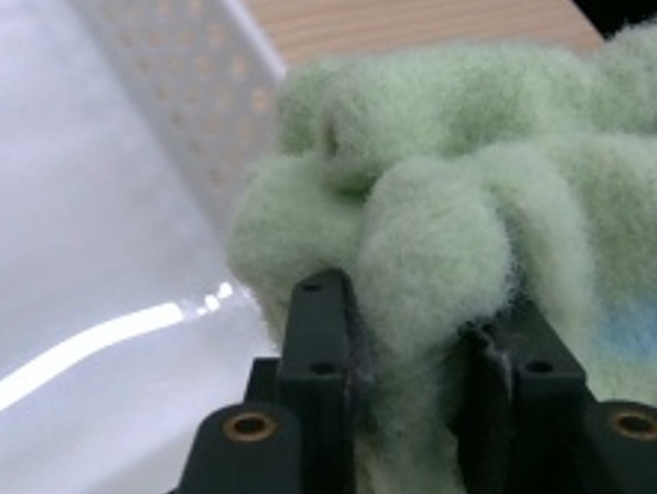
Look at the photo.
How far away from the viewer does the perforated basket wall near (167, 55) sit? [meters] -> I'd say 0.258 m.
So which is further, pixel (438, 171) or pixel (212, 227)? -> That's pixel (212, 227).
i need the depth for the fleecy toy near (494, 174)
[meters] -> 0.091 m, roughly.
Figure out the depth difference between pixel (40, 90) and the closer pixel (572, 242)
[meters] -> Something like 0.182 m.
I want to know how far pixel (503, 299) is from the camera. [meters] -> That's 0.089 m.
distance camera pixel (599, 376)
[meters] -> 0.100 m.
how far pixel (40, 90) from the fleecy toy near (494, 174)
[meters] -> It's about 0.238 m.
